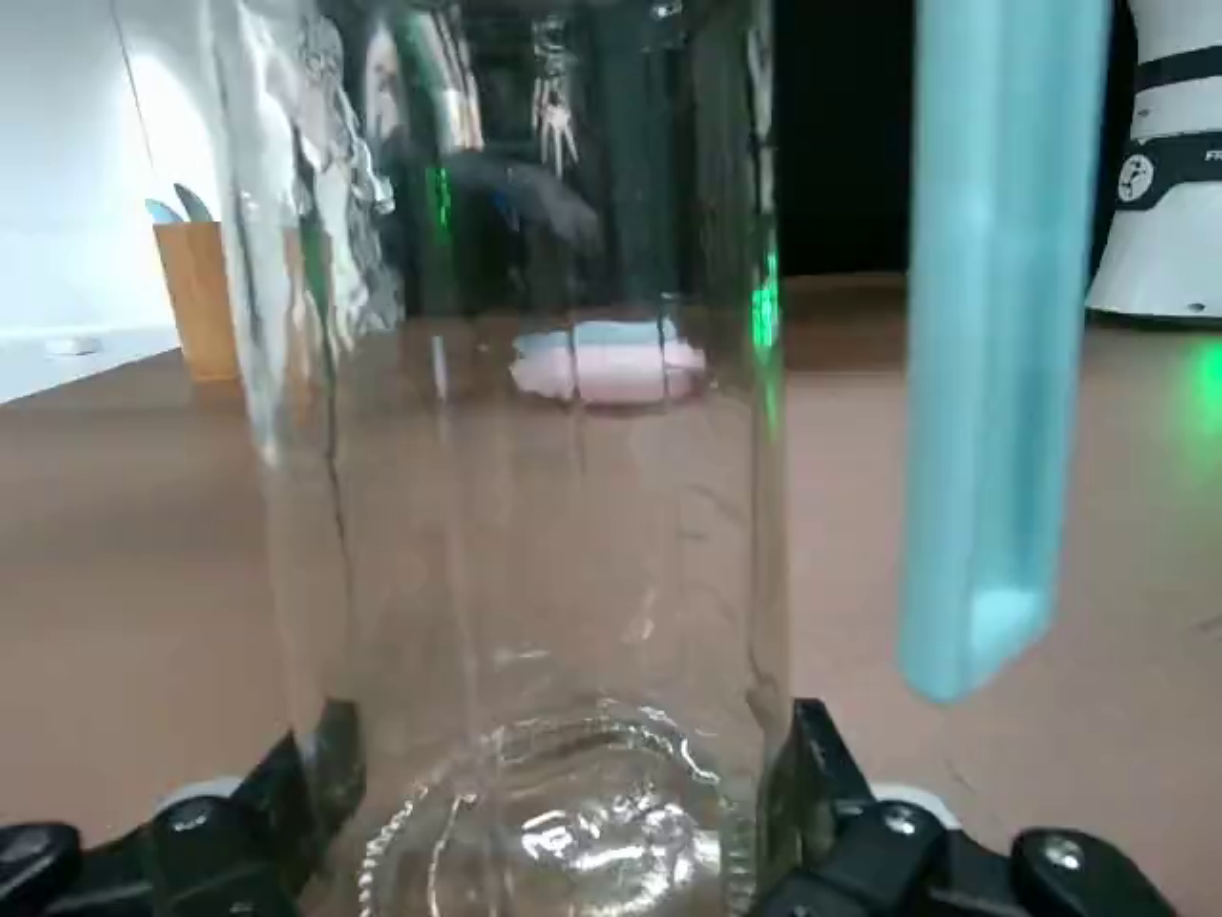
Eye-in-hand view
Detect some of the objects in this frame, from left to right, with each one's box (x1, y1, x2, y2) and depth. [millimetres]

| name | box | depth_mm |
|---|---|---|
| light blue plastic handle | [899, 0, 1111, 701] | 78 |
| white robot base | [1086, 0, 1222, 321] | 596 |

